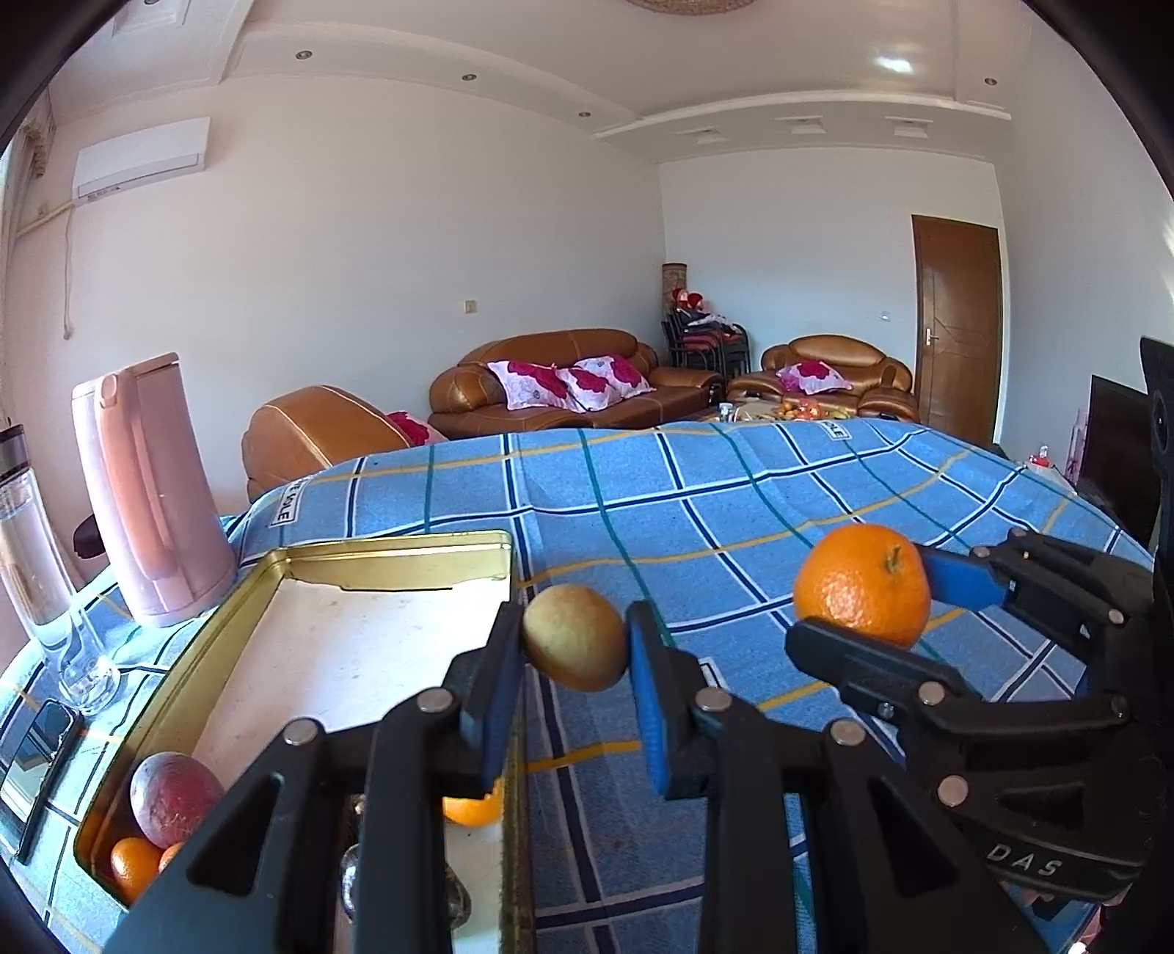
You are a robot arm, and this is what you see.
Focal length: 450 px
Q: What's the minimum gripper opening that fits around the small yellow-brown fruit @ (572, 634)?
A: The real width of the small yellow-brown fruit @ (572, 634) is roughly 2.5 cm.
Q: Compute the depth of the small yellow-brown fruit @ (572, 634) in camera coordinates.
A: From where the picture was taken, the small yellow-brown fruit @ (572, 634) is about 10.4 cm away.
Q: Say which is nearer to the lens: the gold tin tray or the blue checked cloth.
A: The gold tin tray and the blue checked cloth differ in depth, and the closer of them is the gold tin tray.
